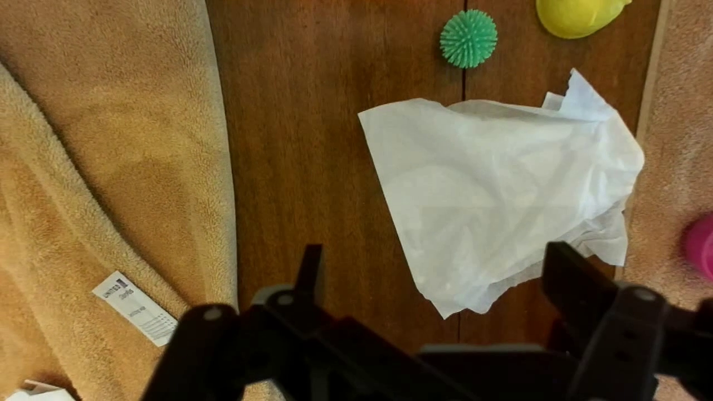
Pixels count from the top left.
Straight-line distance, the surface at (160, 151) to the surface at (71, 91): 3 in.
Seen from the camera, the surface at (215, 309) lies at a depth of 4 in.
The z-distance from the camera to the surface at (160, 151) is 13 in.
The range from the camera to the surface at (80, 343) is 14 in.
